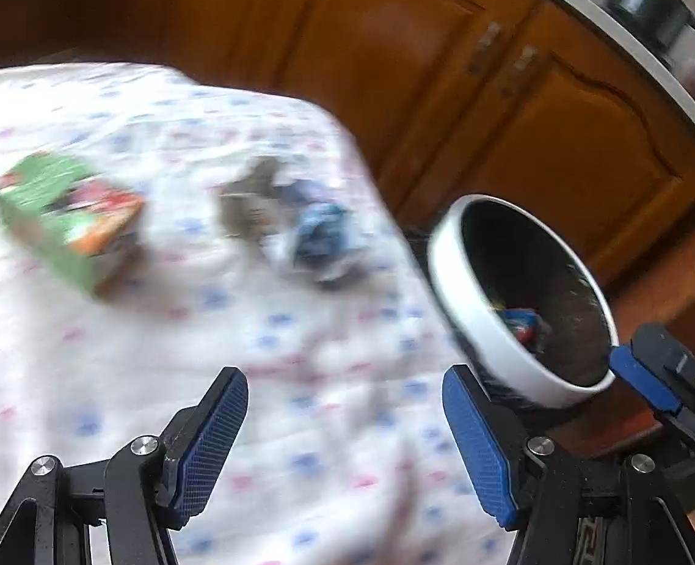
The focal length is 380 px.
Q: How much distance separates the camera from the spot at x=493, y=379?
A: 0.229 meters.
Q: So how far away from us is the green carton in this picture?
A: 0.135 meters.
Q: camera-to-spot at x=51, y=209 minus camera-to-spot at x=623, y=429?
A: -0.286 meters.
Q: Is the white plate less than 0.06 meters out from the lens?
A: Not in view.
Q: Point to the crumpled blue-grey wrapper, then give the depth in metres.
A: x=299, y=229, 0.189 meters
